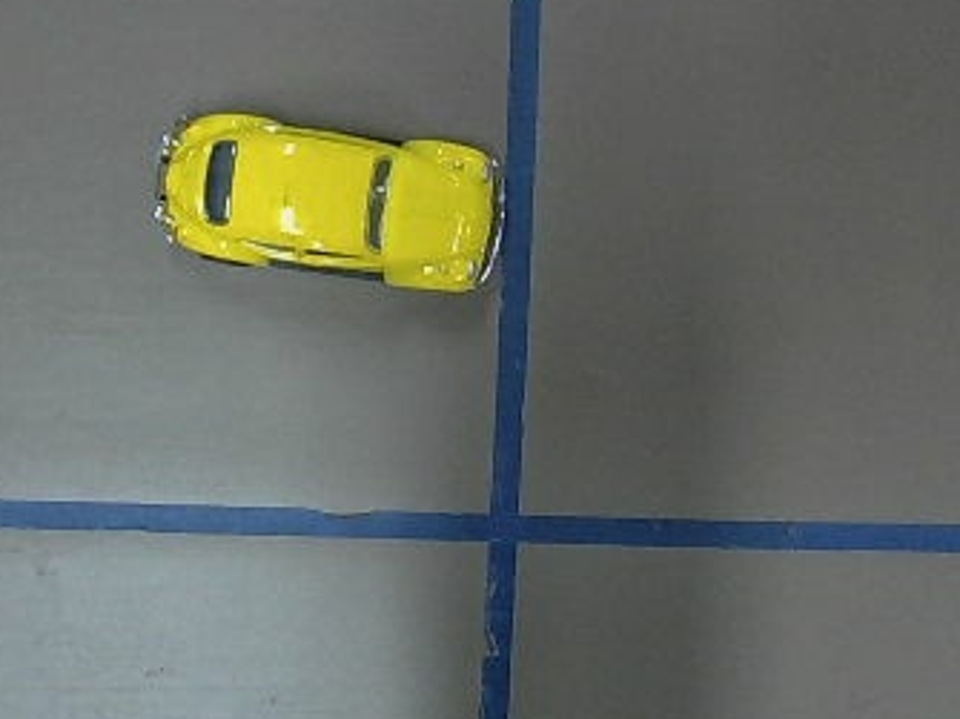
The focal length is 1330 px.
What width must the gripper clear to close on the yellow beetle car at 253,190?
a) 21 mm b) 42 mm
b)
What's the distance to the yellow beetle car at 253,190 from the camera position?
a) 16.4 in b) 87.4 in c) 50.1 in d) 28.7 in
a)
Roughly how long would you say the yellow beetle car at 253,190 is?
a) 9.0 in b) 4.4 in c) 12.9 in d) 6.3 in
b)
